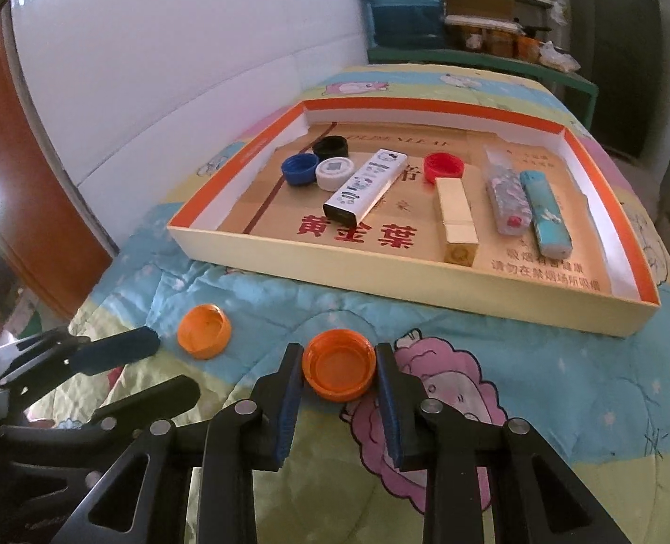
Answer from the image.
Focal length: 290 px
which farther pixel (150, 421) vs pixel (267, 64): pixel (267, 64)
which farther pixel (193, 135) vs pixel (277, 211): pixel (193, 135)
which farther pixel (432, 60) vs pixel (176, 134): pixel (432, 60)
distance camera to pixel (543, 228): 144 mm
